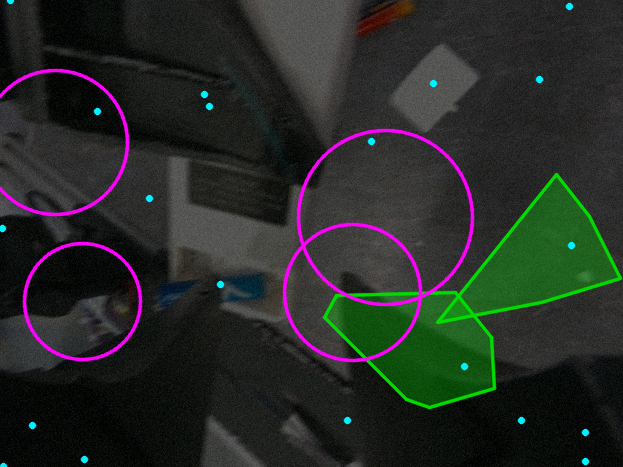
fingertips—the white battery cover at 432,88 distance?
The fingertips are 21 cm from the white battery cover at 432,88.
